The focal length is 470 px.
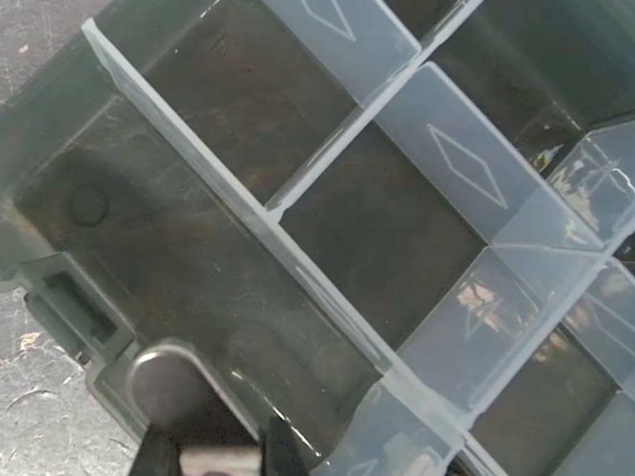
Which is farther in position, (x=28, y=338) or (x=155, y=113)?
(x=28, y=338)

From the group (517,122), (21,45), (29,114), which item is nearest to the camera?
(29,114)

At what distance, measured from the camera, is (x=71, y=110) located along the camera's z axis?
14.4 centimetres

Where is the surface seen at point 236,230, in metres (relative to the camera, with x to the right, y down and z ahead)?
(-0.032, -0.003, 0.179)

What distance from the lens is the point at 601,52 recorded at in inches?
7.26

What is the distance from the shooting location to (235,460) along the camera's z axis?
8.2 centimetres

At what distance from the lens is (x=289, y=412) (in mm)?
185

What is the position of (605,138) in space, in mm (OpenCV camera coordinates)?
(104, -37, 199)

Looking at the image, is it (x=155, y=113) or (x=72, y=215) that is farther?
(x=72, y=215)

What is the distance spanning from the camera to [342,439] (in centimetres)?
18.2

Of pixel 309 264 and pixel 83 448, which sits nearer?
pixel 309 264

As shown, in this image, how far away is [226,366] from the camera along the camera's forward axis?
179 mm

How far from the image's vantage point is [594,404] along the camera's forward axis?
217 mm

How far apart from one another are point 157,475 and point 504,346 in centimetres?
11.0

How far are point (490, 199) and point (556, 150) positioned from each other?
0.194 ft

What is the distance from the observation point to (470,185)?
0.579 feet

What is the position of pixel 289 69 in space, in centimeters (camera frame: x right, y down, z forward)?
(-1.2, -6.3, 18.4)

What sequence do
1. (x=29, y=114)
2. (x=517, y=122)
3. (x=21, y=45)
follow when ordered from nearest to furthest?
(x=29, y=114) → (x=21, y=45) → (x=517, y=122)

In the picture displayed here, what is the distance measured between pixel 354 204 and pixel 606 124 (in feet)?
0.327

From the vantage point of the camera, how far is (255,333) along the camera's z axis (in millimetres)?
181

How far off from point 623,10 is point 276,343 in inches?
6.13

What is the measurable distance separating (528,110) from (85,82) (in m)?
0.175
